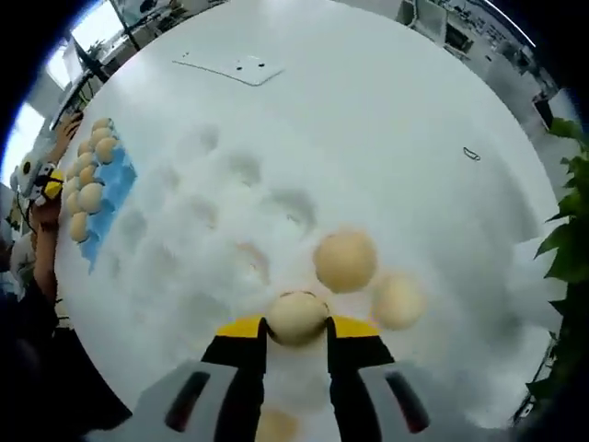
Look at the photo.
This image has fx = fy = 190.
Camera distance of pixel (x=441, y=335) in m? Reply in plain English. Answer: I'd say 0.147 meters.
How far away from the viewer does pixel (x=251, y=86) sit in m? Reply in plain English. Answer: 0.202 meters or so.
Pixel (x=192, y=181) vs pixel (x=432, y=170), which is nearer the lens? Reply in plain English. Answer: Pixel (x=192, y=181) is closer.
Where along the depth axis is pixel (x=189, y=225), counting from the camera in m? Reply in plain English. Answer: Somewhere near 0.140 meters.
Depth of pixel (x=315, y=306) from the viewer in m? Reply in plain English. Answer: That's 0.112 meters.
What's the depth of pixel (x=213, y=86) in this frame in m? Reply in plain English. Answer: Roughly 0.205 meters.
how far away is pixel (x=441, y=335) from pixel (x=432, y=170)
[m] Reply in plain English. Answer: roughly 0.189 meters
